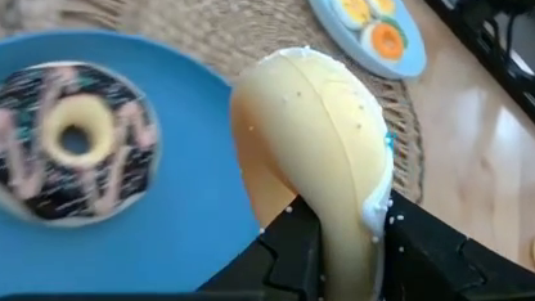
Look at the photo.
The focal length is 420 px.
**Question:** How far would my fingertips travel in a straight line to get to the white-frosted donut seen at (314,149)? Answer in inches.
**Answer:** 1.1 in

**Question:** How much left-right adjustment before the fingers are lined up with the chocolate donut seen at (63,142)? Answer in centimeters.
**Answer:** left by 12.6 cm

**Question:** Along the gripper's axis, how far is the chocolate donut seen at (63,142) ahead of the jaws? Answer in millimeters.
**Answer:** 87 mm

